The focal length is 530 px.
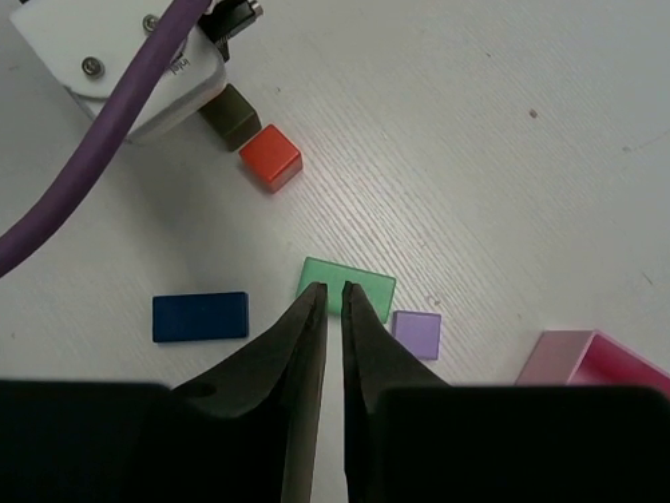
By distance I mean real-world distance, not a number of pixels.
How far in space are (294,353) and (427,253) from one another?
0.906 feet

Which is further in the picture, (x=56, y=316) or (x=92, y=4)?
(x=56, y=316)

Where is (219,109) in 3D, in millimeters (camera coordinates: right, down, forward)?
(-75, -93, 344)

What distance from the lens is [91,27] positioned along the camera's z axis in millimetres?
143

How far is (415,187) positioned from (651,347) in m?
0.20

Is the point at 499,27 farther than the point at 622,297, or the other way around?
the point at 499,27

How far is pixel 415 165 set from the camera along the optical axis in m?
0.37

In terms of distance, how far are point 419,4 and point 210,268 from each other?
0.818ft

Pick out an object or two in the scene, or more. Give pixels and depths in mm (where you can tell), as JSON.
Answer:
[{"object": "green brick", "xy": [368, 285]}, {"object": "blue brick", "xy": [201, 316], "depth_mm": 341}]

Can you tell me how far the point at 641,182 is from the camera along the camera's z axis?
372 millimetres

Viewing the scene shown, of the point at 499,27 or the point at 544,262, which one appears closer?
the point at 544,262

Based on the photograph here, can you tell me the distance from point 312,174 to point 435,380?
29.6 cm

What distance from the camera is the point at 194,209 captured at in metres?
0.36

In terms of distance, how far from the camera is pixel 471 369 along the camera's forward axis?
1.154ft

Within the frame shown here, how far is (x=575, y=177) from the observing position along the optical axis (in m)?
0.37

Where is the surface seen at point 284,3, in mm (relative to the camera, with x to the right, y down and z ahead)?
(-38, -186, 388)

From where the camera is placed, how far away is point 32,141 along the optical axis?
0.37 m

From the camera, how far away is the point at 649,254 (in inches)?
14.35
